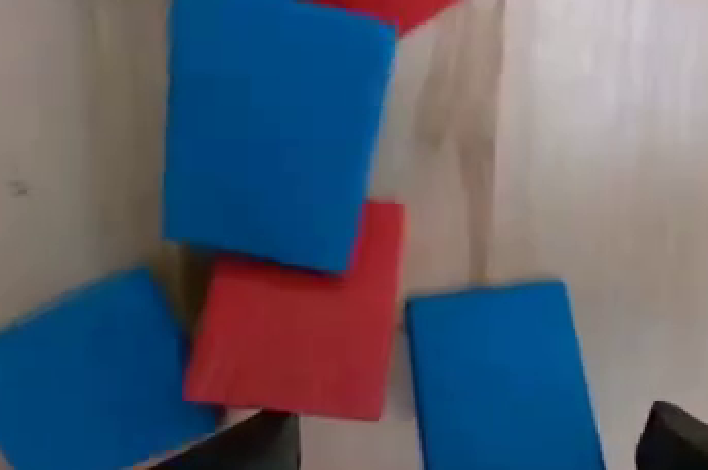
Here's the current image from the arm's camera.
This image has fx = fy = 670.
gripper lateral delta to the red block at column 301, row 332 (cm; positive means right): -2.7
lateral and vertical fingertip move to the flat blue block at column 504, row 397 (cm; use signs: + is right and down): [+0.5, -0.3]
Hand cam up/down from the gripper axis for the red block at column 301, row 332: up
